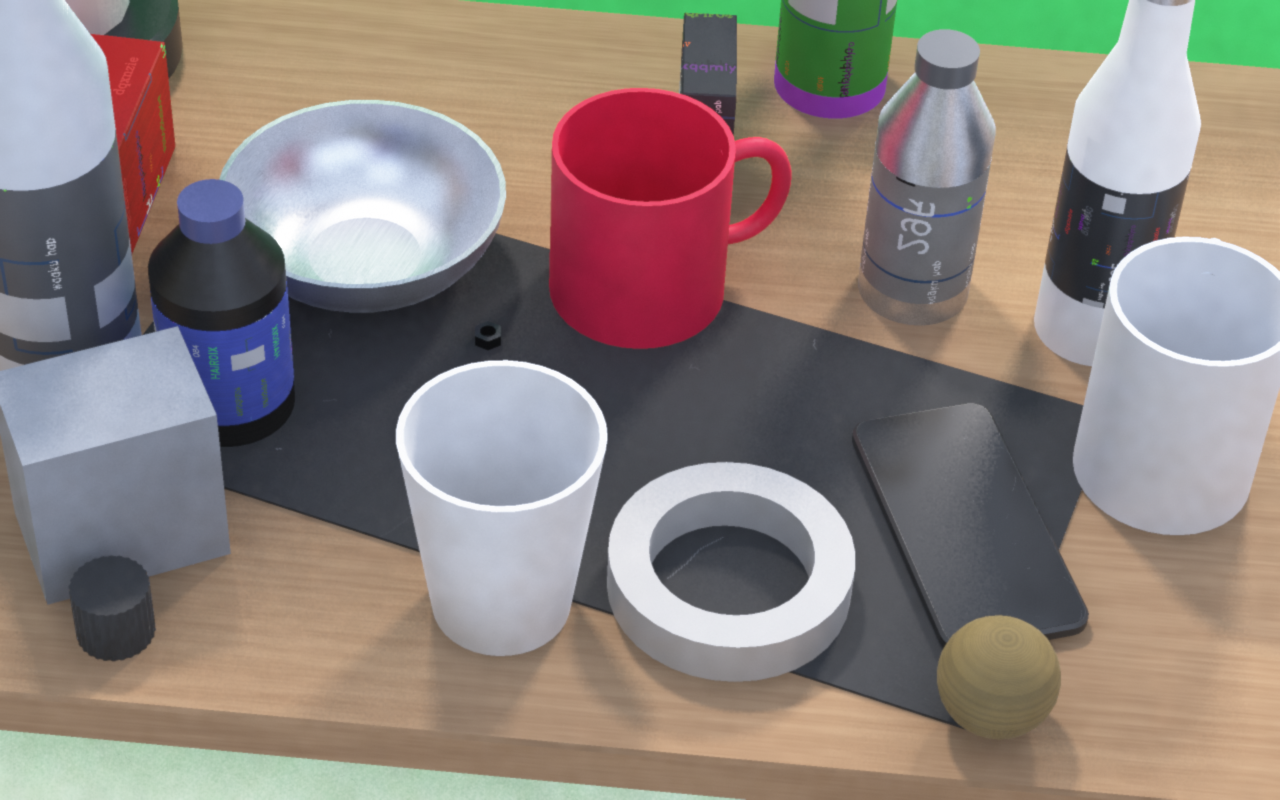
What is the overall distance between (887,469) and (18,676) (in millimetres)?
416

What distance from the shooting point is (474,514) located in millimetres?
1136

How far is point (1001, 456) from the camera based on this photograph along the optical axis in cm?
130.9

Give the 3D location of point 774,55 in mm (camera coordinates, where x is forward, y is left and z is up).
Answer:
(1540, -76, 196)

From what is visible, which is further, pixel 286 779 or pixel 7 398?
pixel 286 779

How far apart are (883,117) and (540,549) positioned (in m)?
0.308

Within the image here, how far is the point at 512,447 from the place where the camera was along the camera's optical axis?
122.2 cm

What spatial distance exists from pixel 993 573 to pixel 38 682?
17.15 inches

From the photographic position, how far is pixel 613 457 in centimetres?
131.0

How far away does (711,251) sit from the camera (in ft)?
4.397

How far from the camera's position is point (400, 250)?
4.604ft

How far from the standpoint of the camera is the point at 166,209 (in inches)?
56.21

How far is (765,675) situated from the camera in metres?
1.215

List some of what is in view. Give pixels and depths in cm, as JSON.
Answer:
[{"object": "block", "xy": [114, 459], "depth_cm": 118.6}]

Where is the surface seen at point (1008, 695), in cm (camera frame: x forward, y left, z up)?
(116.1, -15.8, -12.6)

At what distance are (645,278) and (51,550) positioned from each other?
12.51 inches

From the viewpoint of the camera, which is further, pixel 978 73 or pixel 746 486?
pixel 978 73
